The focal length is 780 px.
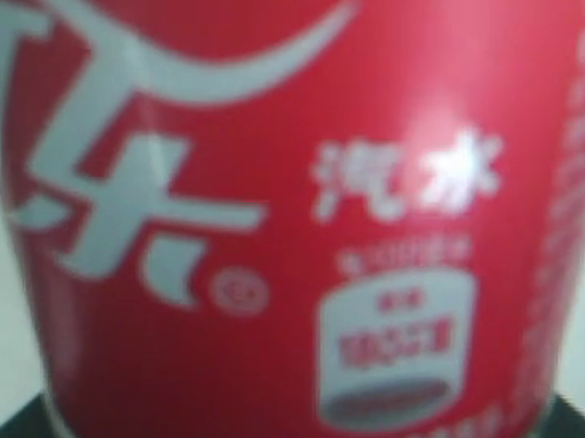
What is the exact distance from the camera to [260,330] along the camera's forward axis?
0.06m

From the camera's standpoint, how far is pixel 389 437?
69 mm

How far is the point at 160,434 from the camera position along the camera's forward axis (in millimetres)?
68

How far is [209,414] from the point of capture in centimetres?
6.6

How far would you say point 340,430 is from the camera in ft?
0.22

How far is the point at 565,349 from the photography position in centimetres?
20.2

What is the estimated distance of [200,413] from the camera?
0.07 m
